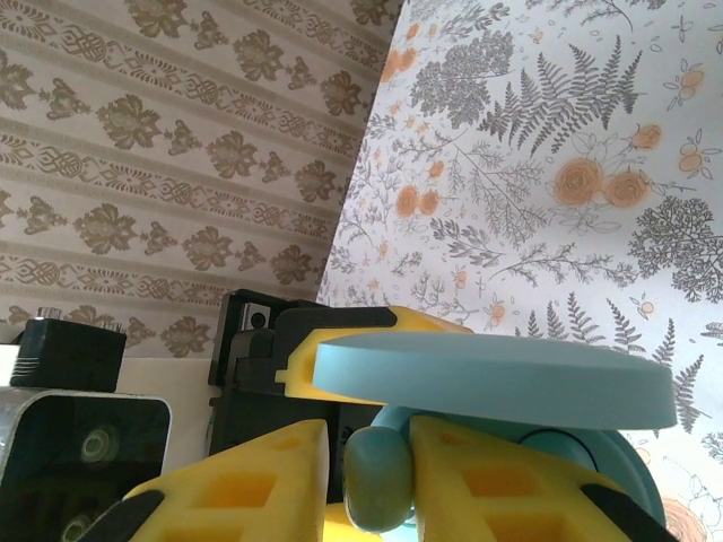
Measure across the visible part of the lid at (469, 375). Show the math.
Real size ≈ 5.5 cm
Opposite edges: (315, 361), (673, 394)
Apparent size = √((673 − 315)² + (394 − 361)²) = 360 px
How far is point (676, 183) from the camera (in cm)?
30.2
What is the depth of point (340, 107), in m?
0.70
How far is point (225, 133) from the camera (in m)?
0.62
